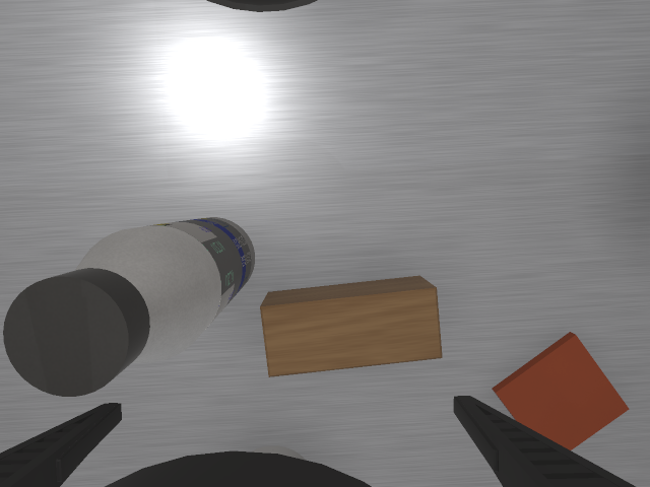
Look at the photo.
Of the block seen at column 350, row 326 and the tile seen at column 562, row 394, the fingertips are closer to the block.
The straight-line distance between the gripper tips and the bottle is 52 mm.
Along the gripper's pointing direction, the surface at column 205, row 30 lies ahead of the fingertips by 126 mm.
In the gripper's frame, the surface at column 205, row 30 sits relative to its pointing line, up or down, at 158 mm up.
